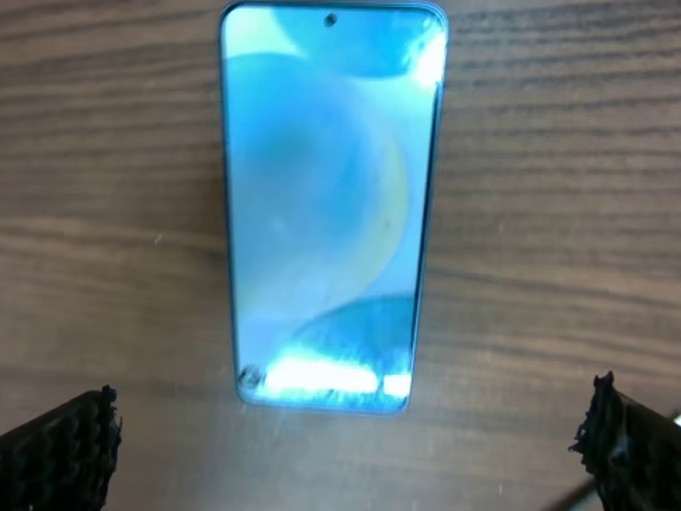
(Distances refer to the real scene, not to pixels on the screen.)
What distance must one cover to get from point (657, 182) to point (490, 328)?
0.083 m

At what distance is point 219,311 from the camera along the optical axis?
19.7 centimetres

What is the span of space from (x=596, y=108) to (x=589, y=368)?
0.355 ft

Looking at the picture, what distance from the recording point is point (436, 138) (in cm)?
16.4

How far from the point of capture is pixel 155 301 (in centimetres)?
19.7

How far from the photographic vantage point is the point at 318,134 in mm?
161

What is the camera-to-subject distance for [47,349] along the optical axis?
208 millimetres

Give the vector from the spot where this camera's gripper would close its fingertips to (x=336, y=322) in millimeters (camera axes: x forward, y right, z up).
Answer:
(91, 0, 7)

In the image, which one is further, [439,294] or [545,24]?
[439,294]

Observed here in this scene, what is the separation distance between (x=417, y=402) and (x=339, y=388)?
0.124ft

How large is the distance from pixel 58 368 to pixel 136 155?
0.361 feet

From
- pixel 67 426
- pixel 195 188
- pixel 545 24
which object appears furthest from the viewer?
pixel 195 188

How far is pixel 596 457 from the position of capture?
0.092 meters

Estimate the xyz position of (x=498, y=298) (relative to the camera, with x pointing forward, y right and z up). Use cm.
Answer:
(18.9, 6.5, -1.8)

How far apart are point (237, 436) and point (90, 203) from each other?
0.407 ft

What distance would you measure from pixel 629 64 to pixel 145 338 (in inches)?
8.54

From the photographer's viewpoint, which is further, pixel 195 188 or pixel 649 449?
pixel 195 188

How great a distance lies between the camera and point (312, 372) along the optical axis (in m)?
0.195

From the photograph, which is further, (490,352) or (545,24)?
(490,352)

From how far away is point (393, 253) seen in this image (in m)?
0.175

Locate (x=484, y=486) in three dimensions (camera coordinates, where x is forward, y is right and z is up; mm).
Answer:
(223, 70, -112)

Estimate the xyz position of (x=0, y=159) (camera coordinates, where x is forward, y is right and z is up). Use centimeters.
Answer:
(17.9, -13.4, 3.8)

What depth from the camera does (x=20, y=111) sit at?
17.2 cm

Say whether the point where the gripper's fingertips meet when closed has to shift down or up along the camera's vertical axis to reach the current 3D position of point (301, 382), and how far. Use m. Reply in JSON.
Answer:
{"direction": "down", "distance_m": 0.020}

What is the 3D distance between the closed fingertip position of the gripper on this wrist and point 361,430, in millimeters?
130

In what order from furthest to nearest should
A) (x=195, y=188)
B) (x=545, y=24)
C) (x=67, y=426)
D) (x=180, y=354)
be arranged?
(x=180, y=354) → (x=195, y=188) → (x=545, y=24) → (x=67, y=426)

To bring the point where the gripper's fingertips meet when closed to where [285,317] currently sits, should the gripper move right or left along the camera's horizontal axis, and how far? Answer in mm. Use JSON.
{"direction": "left", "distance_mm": 20}
